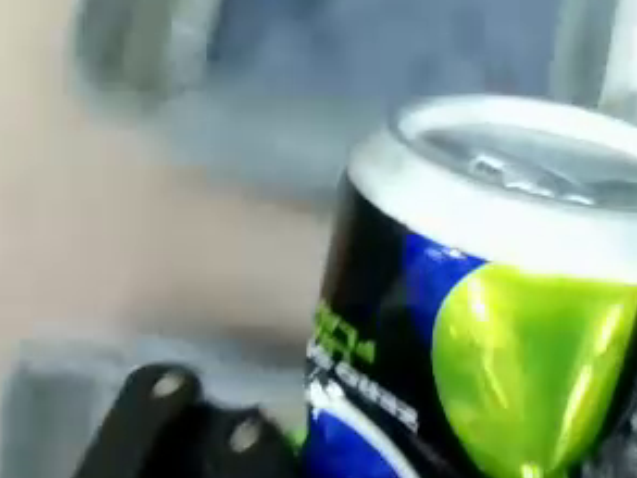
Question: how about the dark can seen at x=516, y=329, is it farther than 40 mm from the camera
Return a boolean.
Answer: true

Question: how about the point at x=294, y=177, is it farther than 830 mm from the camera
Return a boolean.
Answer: false

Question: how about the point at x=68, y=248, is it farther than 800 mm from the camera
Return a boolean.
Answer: false

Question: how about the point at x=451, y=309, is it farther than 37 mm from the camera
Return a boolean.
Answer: true

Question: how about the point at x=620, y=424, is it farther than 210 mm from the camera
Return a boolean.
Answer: false

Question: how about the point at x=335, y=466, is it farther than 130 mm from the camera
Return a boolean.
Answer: false

